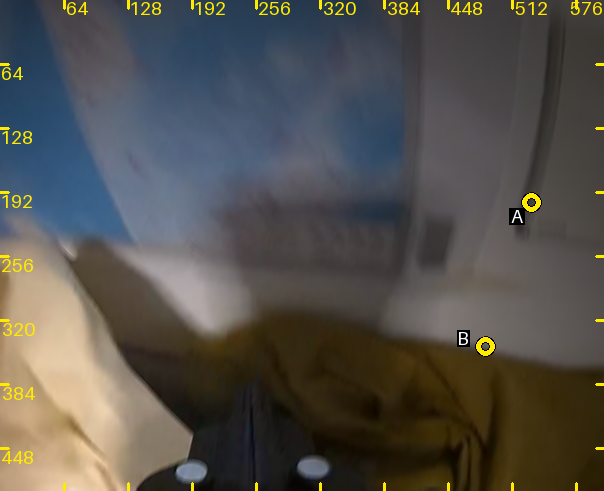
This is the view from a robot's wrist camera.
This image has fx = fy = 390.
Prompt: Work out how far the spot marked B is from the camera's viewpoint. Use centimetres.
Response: 16.4 centimeters.

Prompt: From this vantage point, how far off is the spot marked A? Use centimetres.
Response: 11.7 centimeters.

